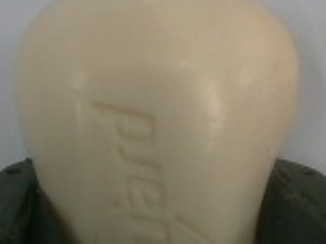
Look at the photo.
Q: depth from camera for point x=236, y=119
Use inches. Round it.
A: ~3 inches
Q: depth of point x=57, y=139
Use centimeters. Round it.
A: ~7 centimeters
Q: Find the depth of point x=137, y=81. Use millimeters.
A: ~71 millimeters
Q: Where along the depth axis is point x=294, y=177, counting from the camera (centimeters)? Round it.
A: ~9 centimeters
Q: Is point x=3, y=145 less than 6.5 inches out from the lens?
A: yes
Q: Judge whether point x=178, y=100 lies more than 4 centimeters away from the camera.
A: yes
